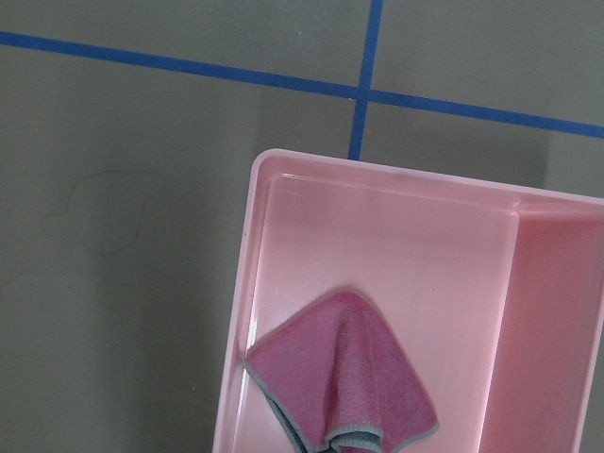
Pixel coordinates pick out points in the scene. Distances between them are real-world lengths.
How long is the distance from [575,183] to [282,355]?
0.298 m

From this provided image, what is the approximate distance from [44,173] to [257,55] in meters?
0.199

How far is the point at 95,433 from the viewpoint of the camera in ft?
1.233

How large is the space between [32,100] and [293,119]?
0.693 ft

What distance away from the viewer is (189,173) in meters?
0.364

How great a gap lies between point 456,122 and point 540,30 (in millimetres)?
107

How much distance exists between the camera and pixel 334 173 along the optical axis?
32.1 centimetres

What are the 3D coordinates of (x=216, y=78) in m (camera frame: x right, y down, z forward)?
(-0.071, -0.121, 0.360)

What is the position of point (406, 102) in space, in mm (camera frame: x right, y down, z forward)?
(88, -105, 372)

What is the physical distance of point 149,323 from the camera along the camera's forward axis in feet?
1.220

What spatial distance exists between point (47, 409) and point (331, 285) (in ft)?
0.870

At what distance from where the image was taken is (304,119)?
1.205 feet

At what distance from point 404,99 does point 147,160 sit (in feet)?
0.727

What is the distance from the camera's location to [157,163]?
1.188 ft

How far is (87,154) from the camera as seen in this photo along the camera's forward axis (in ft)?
1.174

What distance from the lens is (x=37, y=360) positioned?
368 millimetres

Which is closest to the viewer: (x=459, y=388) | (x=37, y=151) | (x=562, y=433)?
(x=562, y=433)

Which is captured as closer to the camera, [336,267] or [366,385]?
[366,385]

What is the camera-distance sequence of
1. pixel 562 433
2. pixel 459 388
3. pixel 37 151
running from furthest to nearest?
pixel 459 388
pixel 37 151
pixel 562 433

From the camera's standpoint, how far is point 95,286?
367 mm

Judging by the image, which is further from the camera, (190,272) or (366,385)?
(190,272)

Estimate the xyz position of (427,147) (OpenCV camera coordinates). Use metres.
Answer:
(0.107, -0.067, 0.376)
